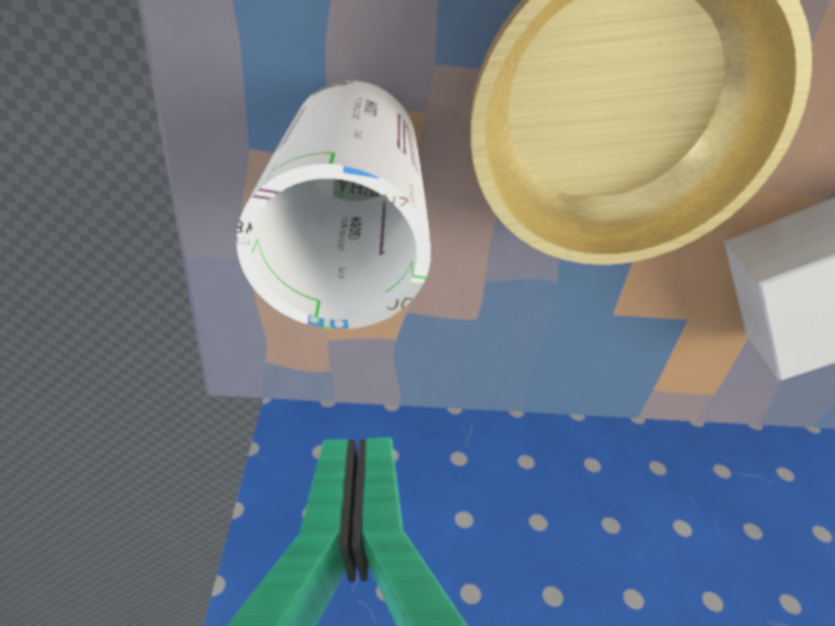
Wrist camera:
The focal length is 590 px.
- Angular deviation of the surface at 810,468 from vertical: 0 deg
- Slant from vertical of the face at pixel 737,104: 42 deg
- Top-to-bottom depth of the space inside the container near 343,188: 60 millimeters
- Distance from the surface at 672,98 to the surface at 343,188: 104 millimeters
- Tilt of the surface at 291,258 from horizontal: 88 deg
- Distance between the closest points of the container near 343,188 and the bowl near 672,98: 15 millimeters
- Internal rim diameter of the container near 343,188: 38 millimeters
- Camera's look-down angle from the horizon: 52 deg
